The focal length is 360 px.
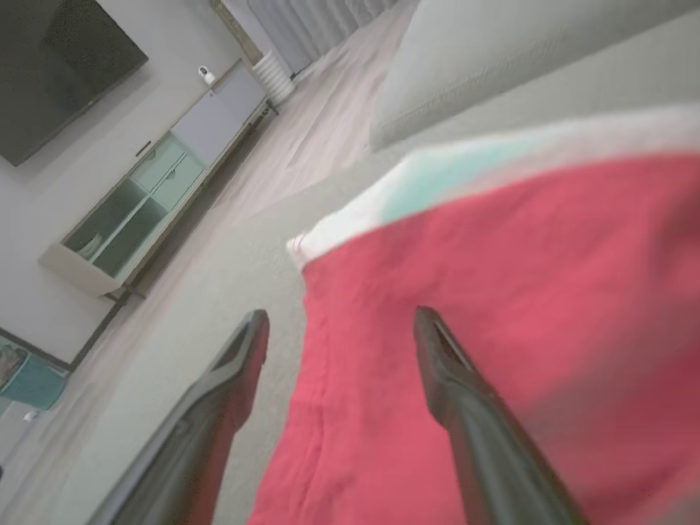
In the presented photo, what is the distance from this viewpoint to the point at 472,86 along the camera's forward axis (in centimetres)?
47.6

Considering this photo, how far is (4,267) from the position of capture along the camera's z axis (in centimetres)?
175.5

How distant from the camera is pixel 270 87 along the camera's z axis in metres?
3.219

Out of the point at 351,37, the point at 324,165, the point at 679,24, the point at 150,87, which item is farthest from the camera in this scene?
the point at 351,37

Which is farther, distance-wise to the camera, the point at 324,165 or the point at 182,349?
the point at 324,165

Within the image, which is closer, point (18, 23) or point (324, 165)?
point (324, 165)

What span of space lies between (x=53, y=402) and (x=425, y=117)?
2325 mm

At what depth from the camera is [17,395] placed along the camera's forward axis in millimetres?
1664

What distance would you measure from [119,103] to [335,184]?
2696 mm

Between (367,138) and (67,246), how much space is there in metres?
1.619

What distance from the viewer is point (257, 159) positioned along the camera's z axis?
2.494m

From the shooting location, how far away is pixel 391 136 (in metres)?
0.557

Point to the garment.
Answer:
[562,292]

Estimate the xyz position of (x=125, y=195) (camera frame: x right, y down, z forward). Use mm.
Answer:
(-1317, -397, 2083)

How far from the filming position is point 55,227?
1964 millimetres

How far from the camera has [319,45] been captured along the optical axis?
3707 millimetres

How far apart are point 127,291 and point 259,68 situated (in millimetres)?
2207

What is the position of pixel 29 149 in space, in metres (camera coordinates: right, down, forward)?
(-1.740, -0.621, 1.884)
